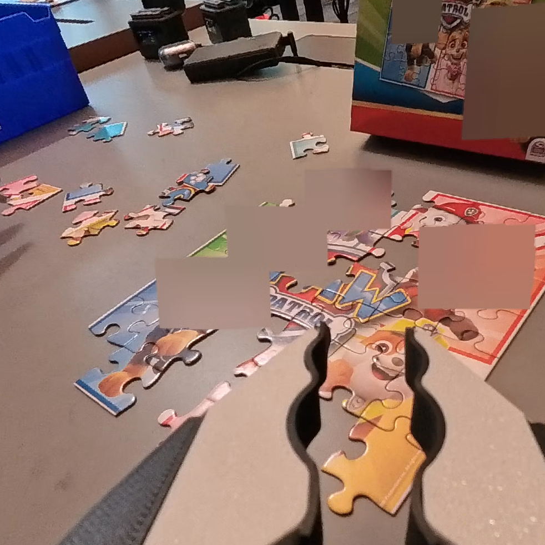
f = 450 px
Distance of point column 140, row 240 from camera < 700 millimetres? Yes or no?
Yes

Which of these is closer to the viewer: point column 519, row 365 or point column 289, row 322?
The nearer one is point column 519, row 365.

Find the real distance, not the image one, between point column 140, row 240 and point column 359, row 307. In millimeters, please.
Roughly 202 millimetres.

What's the depth to point column 516, row 171, in millimeters?
It's about 340 millimetres away.

Could you check if point column 211, row 425 is closer to the camera than 70 millimetres? Yes or no?
No

